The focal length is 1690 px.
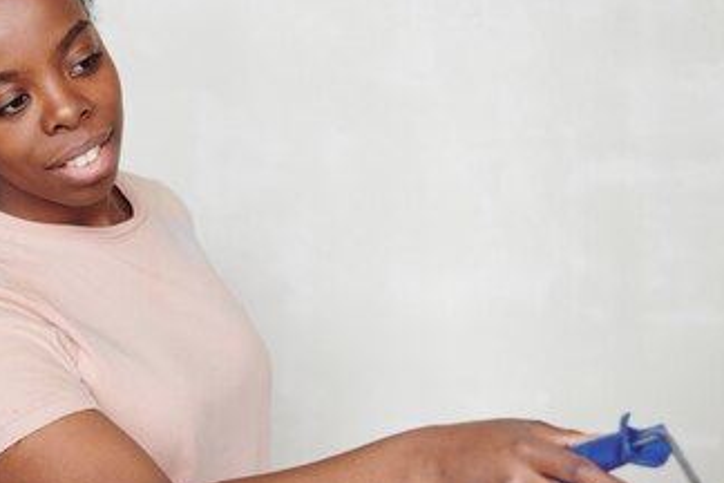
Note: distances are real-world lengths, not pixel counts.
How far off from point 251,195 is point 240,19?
220mm

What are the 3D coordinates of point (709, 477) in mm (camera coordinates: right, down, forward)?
(416, 283, 2034)

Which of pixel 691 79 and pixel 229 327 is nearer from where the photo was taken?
pixel 229 327

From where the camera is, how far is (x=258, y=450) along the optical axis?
1.57 metres

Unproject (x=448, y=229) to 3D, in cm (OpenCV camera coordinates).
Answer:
(11, -1, 208)

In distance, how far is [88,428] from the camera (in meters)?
1.23

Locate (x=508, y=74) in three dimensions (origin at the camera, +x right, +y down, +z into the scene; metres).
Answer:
(0.18, -0.20, 2.05)

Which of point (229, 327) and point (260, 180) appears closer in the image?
point (229, 327)

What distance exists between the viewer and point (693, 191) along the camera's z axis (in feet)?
6.60

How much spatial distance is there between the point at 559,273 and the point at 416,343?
20 cm

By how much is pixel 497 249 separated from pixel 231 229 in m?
0.34

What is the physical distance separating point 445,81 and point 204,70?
1.00 feet

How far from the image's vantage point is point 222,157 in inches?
83.7

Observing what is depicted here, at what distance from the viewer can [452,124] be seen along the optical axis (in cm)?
207

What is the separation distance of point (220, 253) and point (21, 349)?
2.84 ft

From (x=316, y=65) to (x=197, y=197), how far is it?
22 centimetres

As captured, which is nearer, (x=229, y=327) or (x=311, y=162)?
(x=229, y=327)

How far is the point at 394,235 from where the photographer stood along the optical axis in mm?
2098

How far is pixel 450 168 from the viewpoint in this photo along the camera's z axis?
81.7 inches

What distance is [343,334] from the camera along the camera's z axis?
2131mm

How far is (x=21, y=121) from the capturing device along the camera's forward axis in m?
1.38
